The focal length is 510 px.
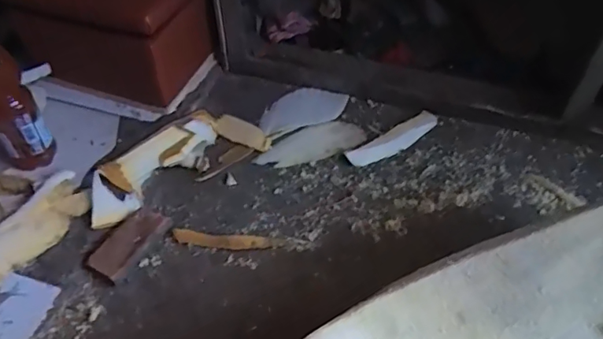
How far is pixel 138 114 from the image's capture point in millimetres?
843

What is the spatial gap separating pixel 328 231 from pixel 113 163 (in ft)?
1.088

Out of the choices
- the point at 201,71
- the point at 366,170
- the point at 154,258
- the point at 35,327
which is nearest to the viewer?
the point at 35,327

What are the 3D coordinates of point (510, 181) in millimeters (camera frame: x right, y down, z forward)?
(319, 19, 772)

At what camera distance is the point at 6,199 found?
70.7 centimetres

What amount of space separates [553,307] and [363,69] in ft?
1.774

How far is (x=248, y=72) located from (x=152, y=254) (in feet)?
1.326

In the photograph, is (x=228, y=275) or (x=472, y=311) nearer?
(x=472, y=311)

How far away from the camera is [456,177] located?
0.777m

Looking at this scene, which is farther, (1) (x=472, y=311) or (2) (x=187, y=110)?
(2) (x=187, y=110)

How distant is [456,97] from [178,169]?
478mm

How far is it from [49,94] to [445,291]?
2.251ft

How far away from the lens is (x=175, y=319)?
2.074ft

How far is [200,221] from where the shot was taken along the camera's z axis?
28.36 inches

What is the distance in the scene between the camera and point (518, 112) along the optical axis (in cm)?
82.9

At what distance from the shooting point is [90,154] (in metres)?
0.794

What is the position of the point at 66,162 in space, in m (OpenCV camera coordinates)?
(-0.363, -0.012, 0.781)

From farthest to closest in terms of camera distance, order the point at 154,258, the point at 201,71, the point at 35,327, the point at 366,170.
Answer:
1. the point at 201,71
2. the point at 366,170
3. the point at 154,258
4. the point at 35,327

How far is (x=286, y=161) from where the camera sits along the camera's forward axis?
0.791 meters

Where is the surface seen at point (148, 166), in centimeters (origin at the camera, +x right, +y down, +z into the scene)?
(-23.2, -0.4, 76.6)

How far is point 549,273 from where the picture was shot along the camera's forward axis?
520mm

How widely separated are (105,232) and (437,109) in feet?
1.868

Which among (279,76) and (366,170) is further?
(279,76)
